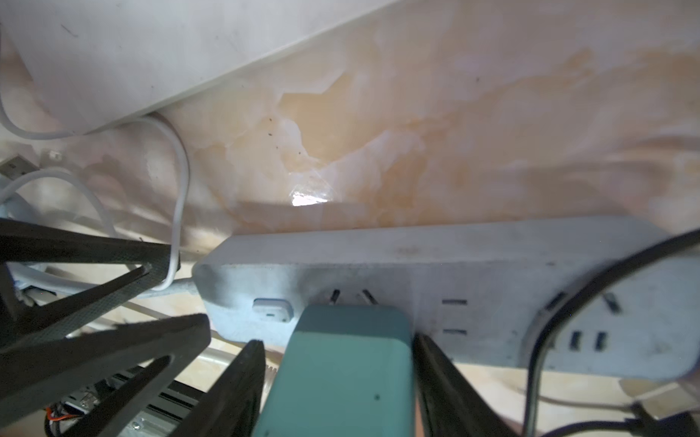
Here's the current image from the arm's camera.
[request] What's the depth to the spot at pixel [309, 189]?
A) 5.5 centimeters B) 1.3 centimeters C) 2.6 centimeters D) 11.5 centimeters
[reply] D
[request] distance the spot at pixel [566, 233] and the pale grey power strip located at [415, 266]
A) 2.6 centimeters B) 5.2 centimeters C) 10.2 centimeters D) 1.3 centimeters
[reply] B
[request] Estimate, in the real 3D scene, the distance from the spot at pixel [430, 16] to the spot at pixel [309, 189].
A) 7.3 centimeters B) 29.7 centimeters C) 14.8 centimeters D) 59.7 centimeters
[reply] A
